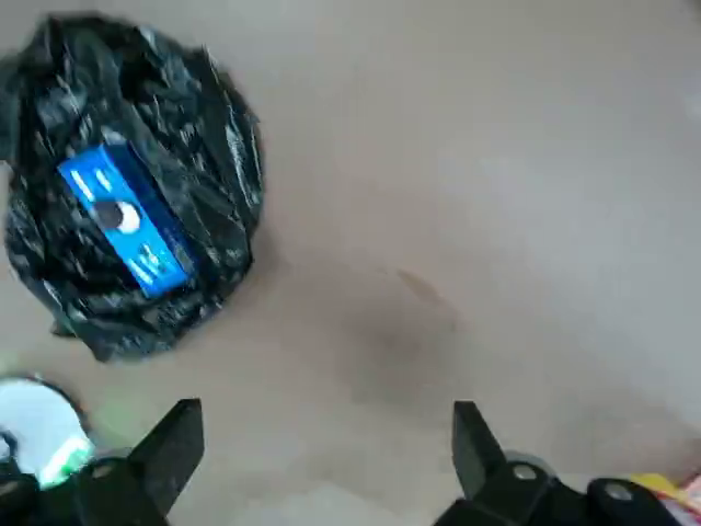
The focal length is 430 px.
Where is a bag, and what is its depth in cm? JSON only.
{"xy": [214, 141], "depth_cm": 44.1}
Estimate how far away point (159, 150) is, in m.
0.42
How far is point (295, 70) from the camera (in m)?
0.49
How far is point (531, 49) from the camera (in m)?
0.49
